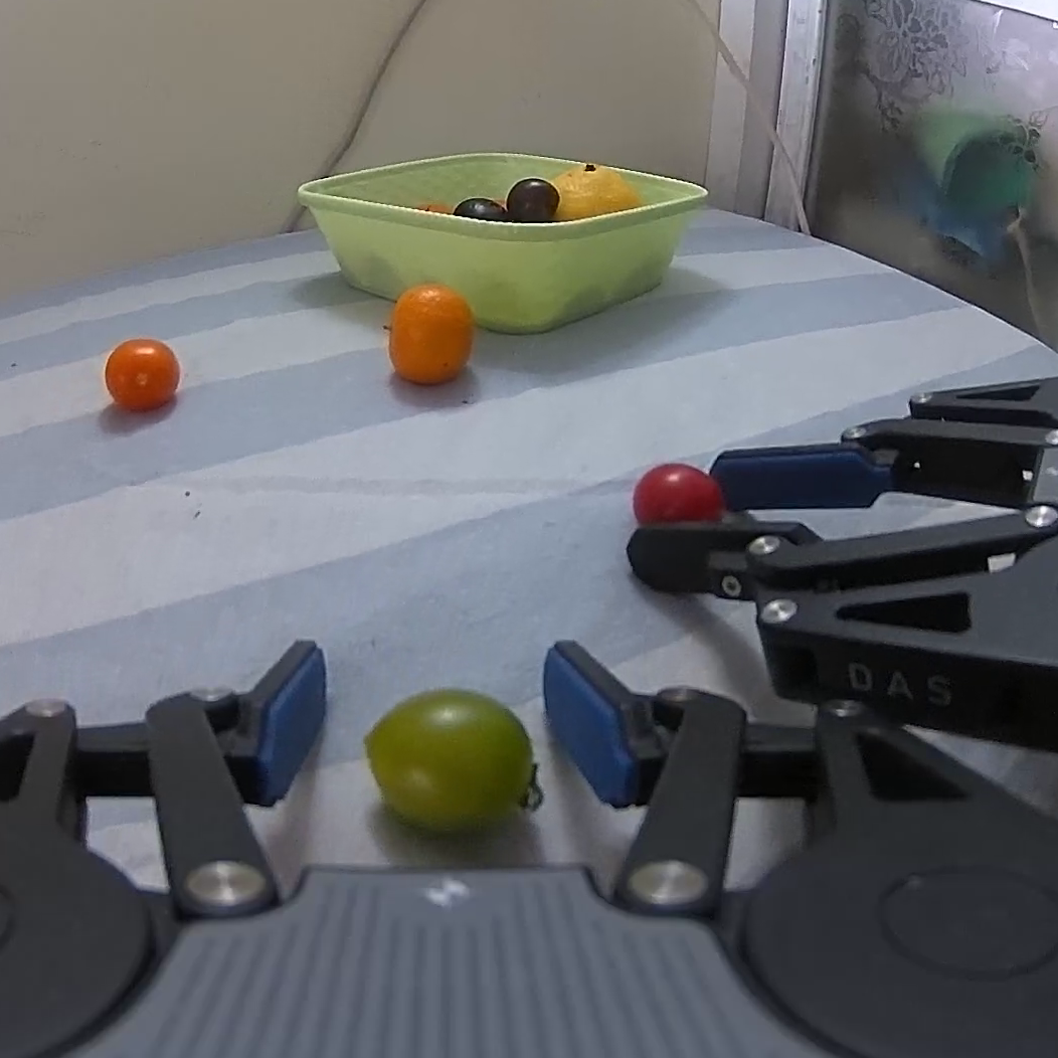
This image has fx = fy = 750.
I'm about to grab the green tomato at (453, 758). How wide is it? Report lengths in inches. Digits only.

1.1

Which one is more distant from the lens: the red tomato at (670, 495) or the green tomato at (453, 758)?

red tomato

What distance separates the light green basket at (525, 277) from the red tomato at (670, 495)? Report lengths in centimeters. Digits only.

13.9

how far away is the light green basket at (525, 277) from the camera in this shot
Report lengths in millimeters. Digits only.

298

